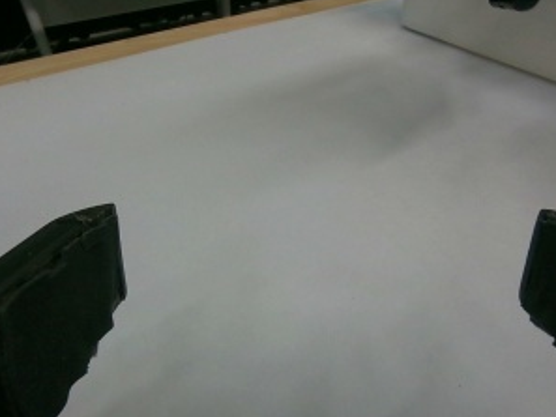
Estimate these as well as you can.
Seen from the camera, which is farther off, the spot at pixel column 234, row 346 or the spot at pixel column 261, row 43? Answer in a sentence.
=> That's the spot at pixel column 261, row 43.
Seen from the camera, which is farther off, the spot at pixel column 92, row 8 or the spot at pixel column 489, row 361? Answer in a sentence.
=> That's the spot at pixel column 92, row 8.
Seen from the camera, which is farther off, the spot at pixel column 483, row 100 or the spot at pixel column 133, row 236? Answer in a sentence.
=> That's the spot at pixel column 483, row 100.
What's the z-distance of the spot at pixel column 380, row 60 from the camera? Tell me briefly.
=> 388 millimetres.
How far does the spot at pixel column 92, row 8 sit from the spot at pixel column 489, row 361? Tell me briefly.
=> Roughly 1722 millimetres.
